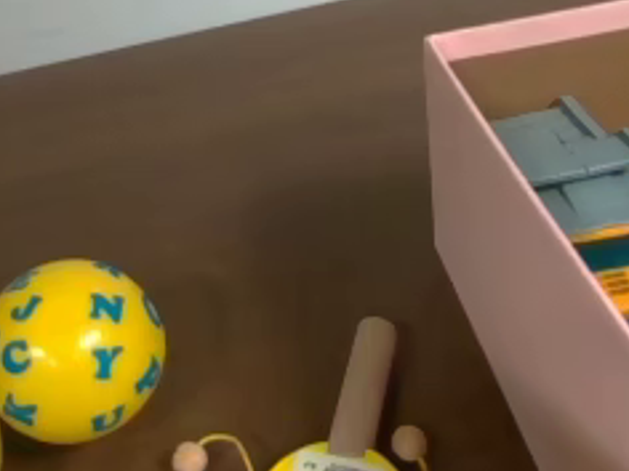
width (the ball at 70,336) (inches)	2.4
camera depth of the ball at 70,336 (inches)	11.1
